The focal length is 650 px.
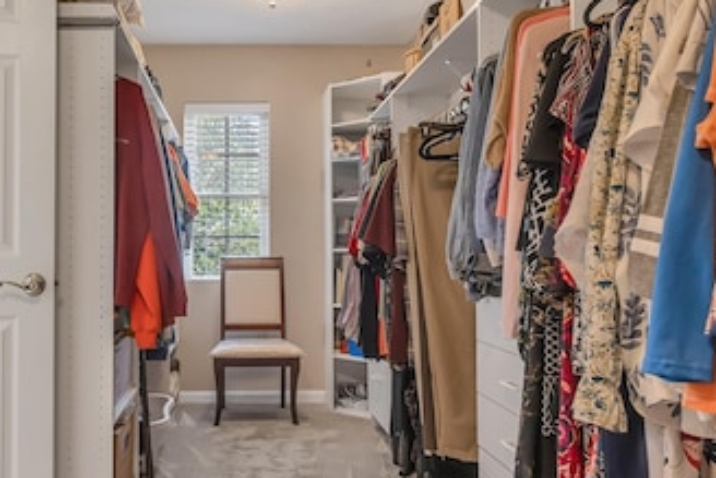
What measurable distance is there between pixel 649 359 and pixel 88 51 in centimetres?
173

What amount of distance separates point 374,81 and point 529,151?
3030 millimetres

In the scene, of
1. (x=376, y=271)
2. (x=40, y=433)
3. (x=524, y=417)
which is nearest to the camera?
(x=524, y=417)

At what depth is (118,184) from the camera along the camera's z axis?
2.12 metres

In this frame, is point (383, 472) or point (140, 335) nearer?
point (140, 335)

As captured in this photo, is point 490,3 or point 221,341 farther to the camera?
point 221,341

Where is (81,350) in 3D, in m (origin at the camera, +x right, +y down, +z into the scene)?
(-0.87, 0.35, 1.90)

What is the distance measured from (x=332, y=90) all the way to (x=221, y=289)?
1531 mm

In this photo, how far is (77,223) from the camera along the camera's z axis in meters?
1.91

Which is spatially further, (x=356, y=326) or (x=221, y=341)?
(x=221, y=341)

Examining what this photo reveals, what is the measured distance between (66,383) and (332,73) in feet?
10.8

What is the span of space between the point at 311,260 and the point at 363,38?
1.57m

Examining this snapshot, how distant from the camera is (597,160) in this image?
3.80ft

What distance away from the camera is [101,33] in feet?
6.31

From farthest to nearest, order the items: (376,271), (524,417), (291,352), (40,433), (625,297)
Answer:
1. (291,352)
2. (376,271)
3. (40,433)
4. (524,417)
5. (625,297)

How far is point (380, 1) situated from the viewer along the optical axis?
3.87m

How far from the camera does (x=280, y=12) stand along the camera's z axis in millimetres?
3945

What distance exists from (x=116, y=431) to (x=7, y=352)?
0.54 meters

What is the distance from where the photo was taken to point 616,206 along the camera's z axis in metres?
1.12

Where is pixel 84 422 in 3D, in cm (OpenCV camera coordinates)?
(-86, 58, 190)

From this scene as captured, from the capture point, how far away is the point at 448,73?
9.25 ft

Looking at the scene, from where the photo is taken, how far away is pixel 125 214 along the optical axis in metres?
2.10

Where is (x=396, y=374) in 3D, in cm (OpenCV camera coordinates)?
(15, 61, 299)
